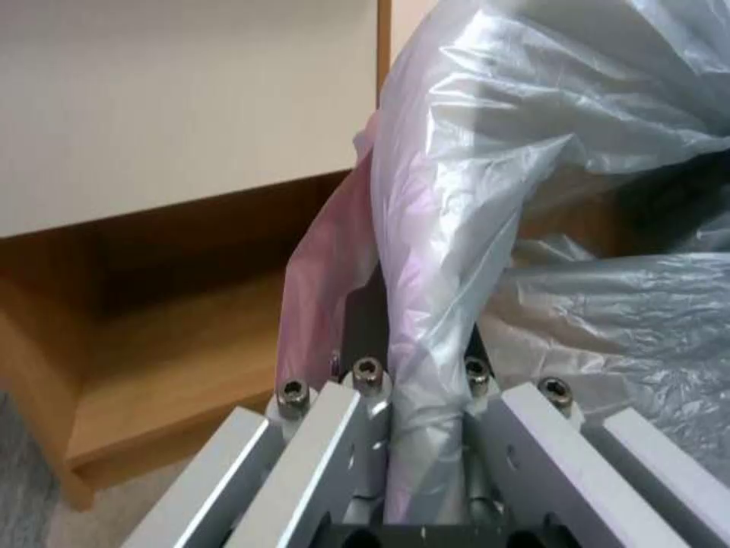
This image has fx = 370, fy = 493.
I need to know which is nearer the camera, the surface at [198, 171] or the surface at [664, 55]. In the comparison between the surface at [198, 171] and the surface at [664, 55], the closer to the camera is the surface at [664, 55].
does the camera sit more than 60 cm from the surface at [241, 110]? Nope.
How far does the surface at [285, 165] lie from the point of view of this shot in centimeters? Relative to the camera, the surface at [285, 165] sits at a depth of 36 cm.
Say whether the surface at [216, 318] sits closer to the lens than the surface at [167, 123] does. Nope.
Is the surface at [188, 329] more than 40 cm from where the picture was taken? Yep.
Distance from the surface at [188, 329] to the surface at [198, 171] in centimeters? The distance from the surface at [198, 171] to the surface at [188, 329] is 27 cm.
